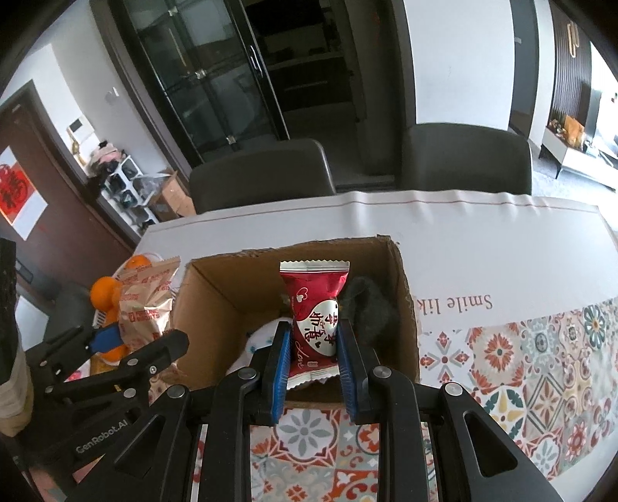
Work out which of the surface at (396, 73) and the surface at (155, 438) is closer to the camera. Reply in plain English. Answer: The surface at (155, 438) is closer.
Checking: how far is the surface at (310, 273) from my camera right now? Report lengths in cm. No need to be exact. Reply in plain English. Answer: About 12 centimetres from the camera.
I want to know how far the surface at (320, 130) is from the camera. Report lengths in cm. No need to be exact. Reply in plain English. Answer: Depth: 216 centimetres.
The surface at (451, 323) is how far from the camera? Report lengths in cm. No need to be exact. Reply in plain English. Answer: 29 centimetres from the camera.
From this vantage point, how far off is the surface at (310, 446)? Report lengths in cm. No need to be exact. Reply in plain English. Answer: 24 centimetres.
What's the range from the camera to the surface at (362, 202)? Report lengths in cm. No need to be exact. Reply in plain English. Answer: 46 centimetres.
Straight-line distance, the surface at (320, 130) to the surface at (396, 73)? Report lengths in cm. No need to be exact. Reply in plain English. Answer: ~138 centimetres
